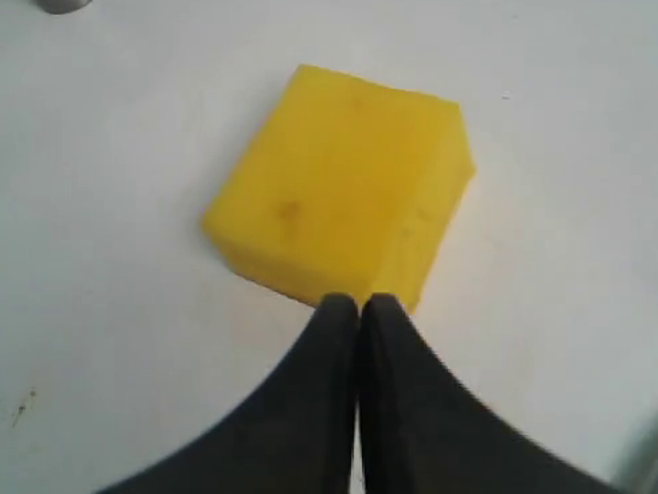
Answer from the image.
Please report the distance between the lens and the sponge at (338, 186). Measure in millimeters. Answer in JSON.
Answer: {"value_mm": 333}
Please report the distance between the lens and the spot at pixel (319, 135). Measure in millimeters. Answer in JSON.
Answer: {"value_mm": 352}
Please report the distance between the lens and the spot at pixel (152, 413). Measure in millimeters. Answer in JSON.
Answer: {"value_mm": 373}
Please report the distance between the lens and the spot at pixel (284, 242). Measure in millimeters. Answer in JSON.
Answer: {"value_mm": 325}
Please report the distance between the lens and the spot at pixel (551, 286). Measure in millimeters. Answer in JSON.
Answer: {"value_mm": 358}
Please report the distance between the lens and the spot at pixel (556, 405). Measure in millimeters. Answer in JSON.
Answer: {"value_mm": 330}
